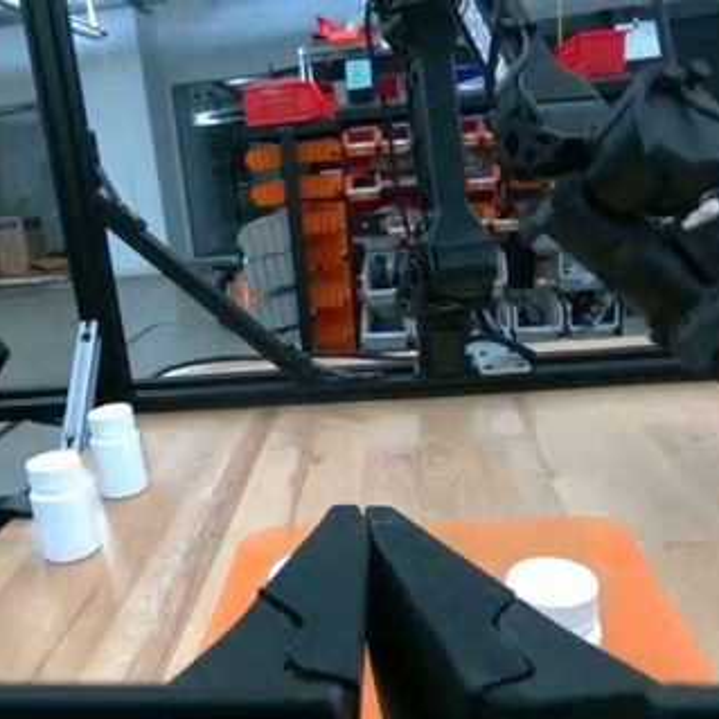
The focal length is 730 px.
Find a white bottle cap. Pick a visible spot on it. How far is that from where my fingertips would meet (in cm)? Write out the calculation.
Where the fingertips would meet: at (356, 532), depth ~ 10.9 cm
White bottle cap: at (557, 584), depth ~ 29.9 cm
Ahead = object depth - fingertip depth = 29.9 - 10.9 = 19.0 cm
Right of the fingertips ~ 10.2 cm
Down from the fingertips ~ 5.4 cm
Distance = sqrt(ahead**2 + right**2 + down**2) = sqrt(19.0**2 + 10.2**2 + 5.4**2) = 22.2 cm
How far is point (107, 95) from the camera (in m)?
4.690
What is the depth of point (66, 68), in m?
0.692
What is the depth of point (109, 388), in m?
0.798
